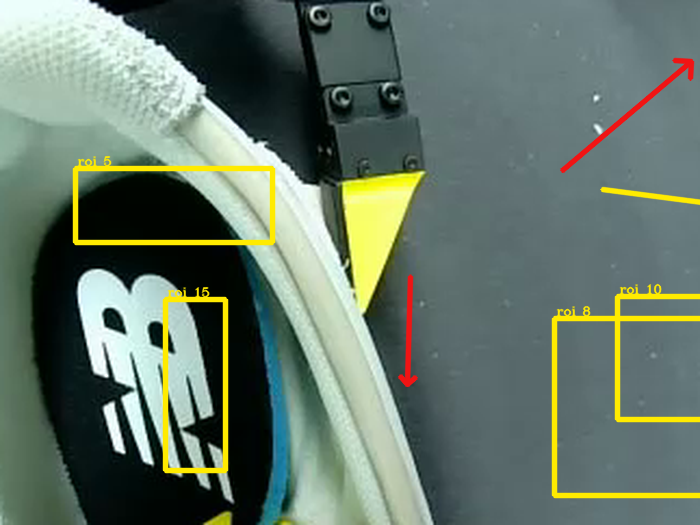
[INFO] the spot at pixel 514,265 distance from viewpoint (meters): 0.146
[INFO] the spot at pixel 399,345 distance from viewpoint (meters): 0.139
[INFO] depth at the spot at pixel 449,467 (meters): 0.134
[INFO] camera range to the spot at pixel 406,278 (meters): 0.142
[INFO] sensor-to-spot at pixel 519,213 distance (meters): 0.149
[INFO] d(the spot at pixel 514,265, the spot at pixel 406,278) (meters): 0.038
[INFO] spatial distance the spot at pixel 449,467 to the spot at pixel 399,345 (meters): 0.043
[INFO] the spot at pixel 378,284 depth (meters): 0.141
